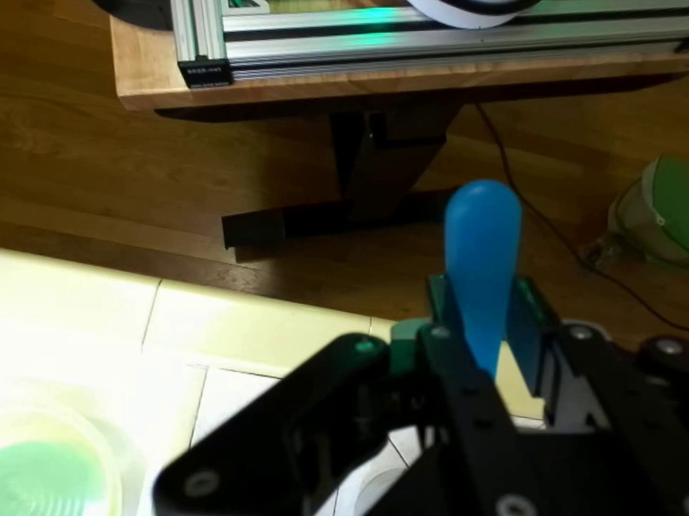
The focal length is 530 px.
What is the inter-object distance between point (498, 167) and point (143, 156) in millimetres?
908

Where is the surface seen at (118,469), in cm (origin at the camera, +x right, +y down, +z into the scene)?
(-19.8, 18.6, 47.8)

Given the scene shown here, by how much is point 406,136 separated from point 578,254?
87.7 centimetres

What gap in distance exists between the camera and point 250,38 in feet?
1.409

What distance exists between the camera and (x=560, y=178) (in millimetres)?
1395

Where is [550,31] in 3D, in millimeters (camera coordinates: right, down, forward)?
(181, -200, 453)

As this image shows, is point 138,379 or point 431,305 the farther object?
point 138,379

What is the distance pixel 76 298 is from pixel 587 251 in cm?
127.7

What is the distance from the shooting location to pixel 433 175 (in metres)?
1.375

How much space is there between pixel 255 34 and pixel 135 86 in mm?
111

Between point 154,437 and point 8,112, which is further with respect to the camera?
point 8,112

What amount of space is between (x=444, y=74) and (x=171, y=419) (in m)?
0.368

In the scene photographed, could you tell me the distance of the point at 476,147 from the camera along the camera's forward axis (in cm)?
139.5

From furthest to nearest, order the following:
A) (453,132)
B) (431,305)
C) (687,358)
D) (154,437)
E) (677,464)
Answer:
(453,132) → (154,437) → (431,305) → (687,358) → (677,464)

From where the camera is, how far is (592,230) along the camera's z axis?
137.5 centimetres

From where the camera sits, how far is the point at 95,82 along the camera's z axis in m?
1.359

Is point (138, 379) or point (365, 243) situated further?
point (365, 243)

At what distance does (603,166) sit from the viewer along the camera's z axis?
140.8cm

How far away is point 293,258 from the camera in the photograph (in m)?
1.318

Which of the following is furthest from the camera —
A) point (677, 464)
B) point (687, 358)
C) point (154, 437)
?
point (154, 437)

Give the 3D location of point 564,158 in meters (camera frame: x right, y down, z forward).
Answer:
(0.604, -0.275, 1.405)

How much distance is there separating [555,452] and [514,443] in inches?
0.49

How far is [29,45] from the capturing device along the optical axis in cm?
135.9
